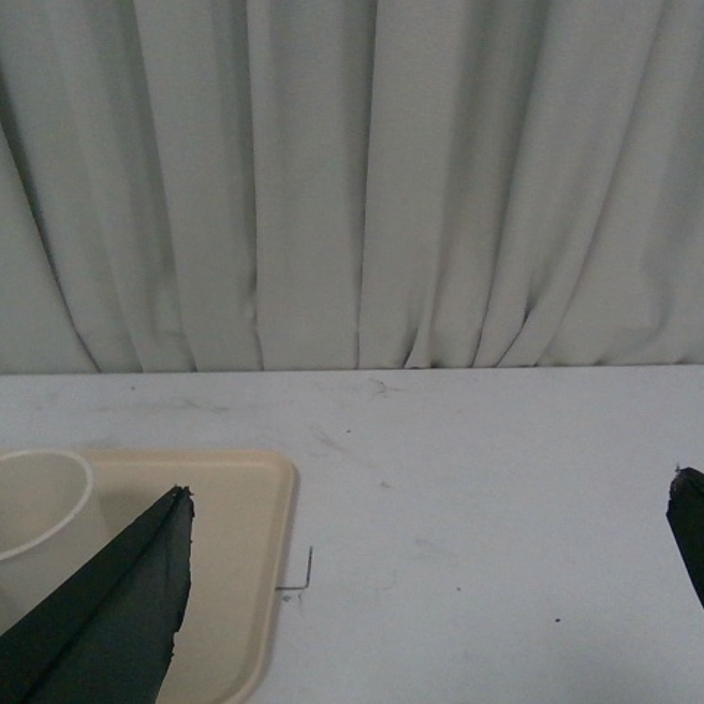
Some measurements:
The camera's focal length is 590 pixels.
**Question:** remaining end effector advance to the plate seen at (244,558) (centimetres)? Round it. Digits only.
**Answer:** 21

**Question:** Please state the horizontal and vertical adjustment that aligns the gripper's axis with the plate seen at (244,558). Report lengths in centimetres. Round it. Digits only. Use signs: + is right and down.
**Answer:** -9, 26

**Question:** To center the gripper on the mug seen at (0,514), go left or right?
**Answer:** left

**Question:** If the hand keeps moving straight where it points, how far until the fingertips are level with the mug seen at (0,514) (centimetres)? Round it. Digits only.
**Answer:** 19

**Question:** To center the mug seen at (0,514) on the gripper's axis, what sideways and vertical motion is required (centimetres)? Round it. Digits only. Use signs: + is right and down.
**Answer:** -23, 20

